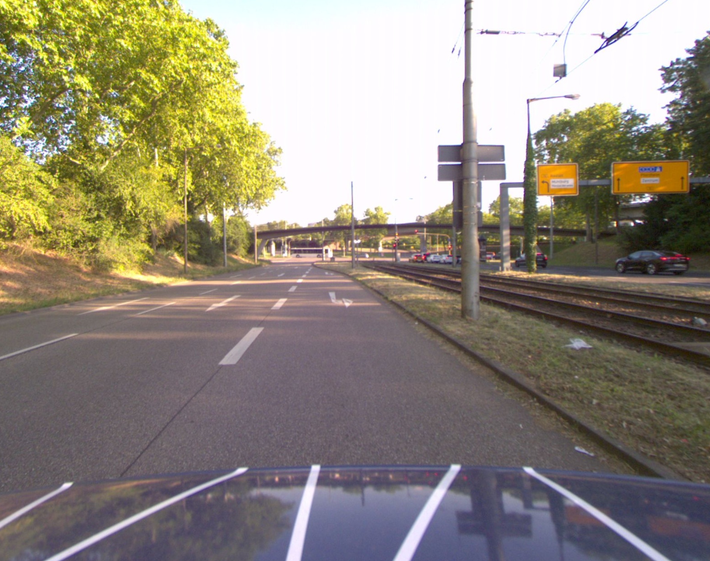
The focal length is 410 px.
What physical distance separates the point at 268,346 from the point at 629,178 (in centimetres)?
2800

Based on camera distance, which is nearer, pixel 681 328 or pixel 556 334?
pixel 556 334

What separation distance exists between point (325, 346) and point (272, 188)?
6004cm

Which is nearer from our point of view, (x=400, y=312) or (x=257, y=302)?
(x=400, y=312)

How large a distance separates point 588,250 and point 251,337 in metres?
55.7

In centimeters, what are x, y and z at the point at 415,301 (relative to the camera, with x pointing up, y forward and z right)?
(-59, 1252, 165)

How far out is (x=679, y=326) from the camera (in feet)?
31.8

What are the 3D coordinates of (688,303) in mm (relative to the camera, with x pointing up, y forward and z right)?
(-634, 12917, 9407)

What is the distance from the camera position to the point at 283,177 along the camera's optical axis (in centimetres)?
6997

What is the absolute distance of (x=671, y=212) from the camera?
38991 millimetres

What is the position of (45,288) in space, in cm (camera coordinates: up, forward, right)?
(-37, 1621, -1312)

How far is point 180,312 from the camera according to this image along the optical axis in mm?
12376

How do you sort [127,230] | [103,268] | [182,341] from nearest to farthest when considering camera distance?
1. [182,341]
2. [103,268]
3. [127,230]

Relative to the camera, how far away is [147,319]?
36.1 ft

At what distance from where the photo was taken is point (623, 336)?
28.2 feet

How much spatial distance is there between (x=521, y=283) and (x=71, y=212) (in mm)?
25275

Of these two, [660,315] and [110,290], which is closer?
[660,315]

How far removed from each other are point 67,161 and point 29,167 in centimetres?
1244

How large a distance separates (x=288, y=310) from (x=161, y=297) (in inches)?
322

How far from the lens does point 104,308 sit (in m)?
13.8

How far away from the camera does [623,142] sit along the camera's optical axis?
46.3m

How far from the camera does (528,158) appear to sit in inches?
940

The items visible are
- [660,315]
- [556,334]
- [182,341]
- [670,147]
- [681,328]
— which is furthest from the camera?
[670,147]
